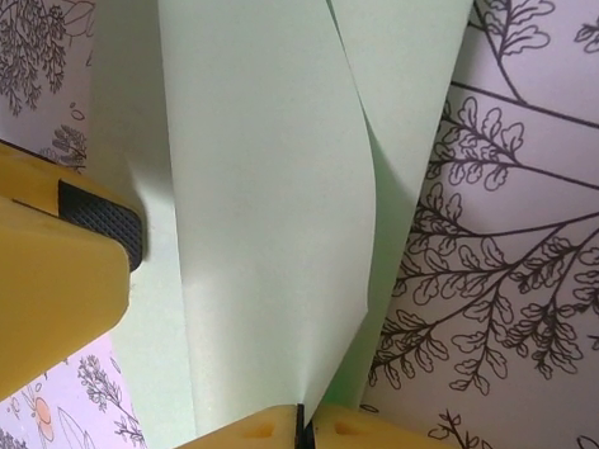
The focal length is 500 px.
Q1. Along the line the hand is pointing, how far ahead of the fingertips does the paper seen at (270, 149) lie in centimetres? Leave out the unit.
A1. 2.0

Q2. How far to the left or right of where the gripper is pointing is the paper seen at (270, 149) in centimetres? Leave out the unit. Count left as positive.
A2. +0.6

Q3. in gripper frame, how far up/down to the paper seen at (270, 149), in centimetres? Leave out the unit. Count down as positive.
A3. -4.8

